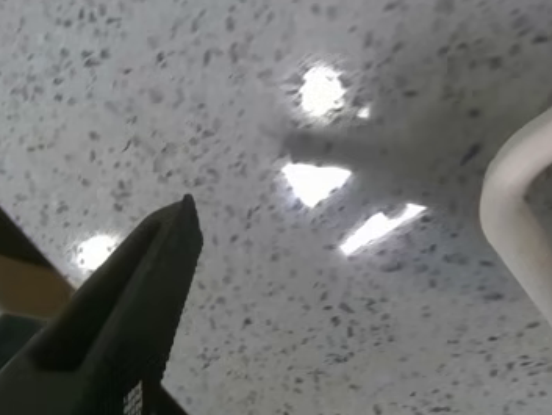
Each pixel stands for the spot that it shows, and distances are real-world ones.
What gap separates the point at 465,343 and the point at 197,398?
0.374 ft

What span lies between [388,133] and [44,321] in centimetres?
23.8

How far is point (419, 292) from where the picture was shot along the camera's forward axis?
155 mm

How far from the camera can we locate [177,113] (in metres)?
0.165

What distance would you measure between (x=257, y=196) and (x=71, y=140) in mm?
69

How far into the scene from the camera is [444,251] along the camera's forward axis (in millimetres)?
147

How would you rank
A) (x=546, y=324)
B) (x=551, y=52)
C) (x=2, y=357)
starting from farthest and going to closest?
(x=2, y=357) > (x=546, y=324) > (x=551, y=52)

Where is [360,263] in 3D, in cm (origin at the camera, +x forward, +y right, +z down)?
(16.0, 2.7, 1.8)

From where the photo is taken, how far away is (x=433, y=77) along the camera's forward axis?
5.19 inches

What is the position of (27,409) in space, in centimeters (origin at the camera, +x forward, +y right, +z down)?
(7.3, -3.4, 2.8)

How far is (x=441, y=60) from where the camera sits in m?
0.130

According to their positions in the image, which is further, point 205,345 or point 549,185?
point 205,345

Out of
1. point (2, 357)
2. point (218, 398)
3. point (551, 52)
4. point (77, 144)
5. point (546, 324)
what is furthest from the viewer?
point (2, 357)

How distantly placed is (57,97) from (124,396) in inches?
4.86

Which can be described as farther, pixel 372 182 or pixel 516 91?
pixel 372 182

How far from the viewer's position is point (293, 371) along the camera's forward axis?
0.187m

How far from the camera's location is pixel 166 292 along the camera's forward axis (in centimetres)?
10.9

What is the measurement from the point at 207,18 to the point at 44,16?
0.056m

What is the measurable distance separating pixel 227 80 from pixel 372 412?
125 millimetres

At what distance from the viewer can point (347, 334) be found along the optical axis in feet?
0.562

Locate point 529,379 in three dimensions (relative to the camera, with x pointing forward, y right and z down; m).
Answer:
(0.151, 0.082, 0.055)

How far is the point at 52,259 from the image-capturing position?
211 millimetres

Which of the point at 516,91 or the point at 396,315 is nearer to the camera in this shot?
the point at 516,91
